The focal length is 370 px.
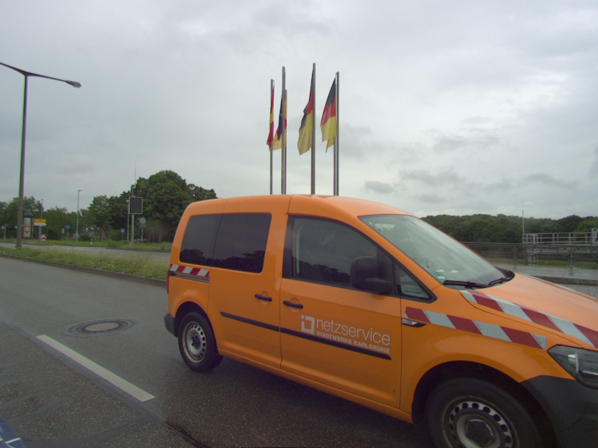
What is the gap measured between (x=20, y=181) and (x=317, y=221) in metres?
21.5

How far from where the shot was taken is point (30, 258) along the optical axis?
15.9 metres

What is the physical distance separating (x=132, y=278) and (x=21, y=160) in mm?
15018

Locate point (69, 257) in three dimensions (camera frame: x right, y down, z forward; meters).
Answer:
(-9.42, 1.32, 14.84)

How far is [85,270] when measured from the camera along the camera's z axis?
39.7 ft

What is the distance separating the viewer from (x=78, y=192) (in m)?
57.5

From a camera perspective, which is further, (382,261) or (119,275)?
(119,275)

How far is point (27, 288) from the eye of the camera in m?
8.56

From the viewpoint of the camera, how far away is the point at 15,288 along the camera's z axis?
28.2 feet

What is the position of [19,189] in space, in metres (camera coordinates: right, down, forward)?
(-15.23, -1.80, 19.54)

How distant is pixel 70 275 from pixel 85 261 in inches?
77.4

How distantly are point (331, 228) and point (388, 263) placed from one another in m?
1.00

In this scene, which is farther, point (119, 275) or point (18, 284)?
point (119, 275)

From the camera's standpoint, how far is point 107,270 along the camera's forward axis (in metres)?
11.4

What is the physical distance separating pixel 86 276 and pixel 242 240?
969 cm

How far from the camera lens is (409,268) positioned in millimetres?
3919

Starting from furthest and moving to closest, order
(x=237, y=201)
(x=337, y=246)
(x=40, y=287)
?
1. (x=40, y=287)
2. (x=337, y=246)
3. (x=237, y=201)

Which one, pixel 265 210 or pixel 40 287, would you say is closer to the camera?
pixel 265 210

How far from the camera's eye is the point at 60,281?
9846mm

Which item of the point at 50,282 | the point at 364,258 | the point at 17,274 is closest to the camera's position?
the point at 364,258

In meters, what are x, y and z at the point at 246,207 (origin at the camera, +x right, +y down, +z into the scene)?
(-0.56, -0.17, 3.95)

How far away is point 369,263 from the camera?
4019 mm

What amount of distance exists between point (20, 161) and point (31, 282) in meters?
13.8
